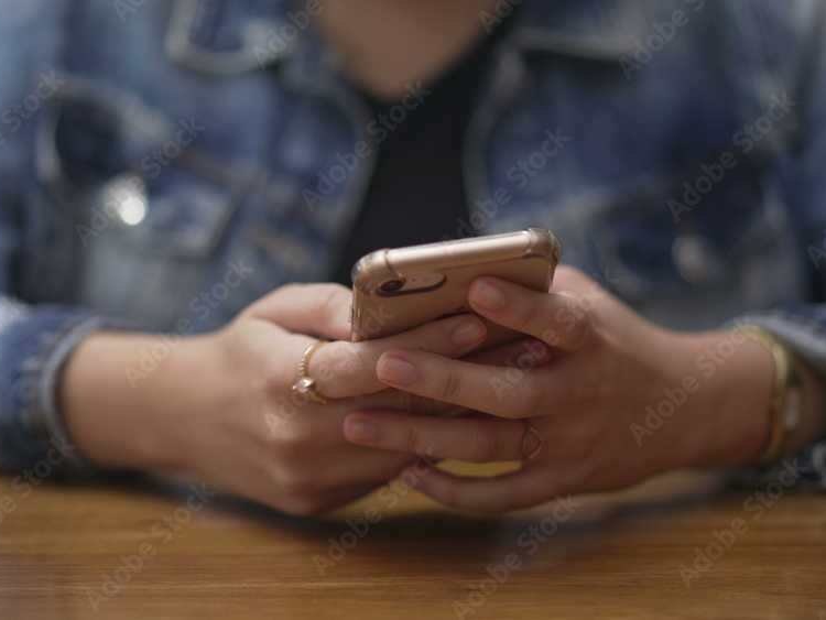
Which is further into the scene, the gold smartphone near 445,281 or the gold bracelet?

gold bracelet

